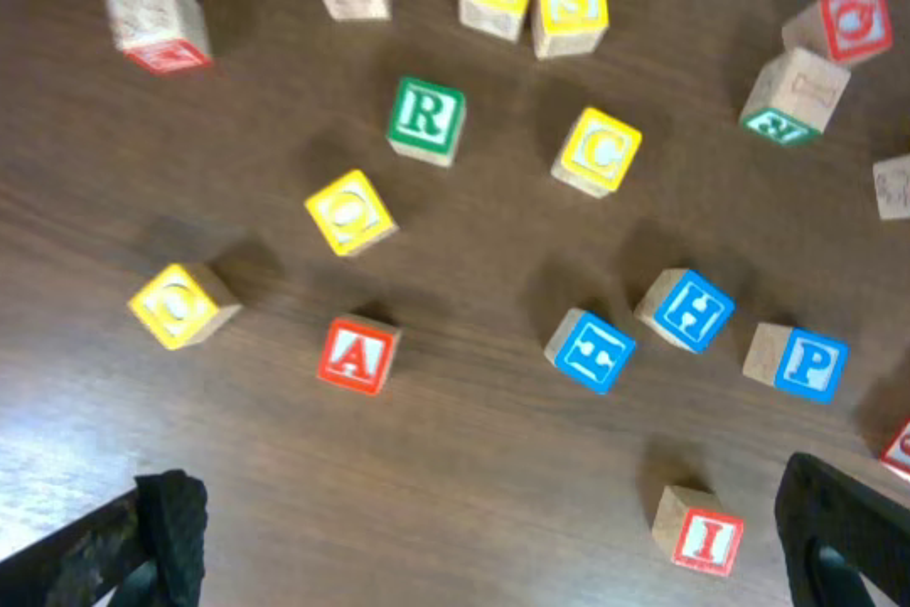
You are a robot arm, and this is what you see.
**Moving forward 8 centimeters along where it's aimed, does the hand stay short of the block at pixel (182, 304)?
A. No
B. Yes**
B

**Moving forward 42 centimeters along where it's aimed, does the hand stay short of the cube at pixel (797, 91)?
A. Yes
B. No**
B

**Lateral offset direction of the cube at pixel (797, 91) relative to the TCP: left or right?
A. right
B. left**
A

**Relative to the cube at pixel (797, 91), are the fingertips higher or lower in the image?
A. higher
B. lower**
B

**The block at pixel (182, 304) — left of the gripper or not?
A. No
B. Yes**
B

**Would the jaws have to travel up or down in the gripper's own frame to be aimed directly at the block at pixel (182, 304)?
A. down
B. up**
A

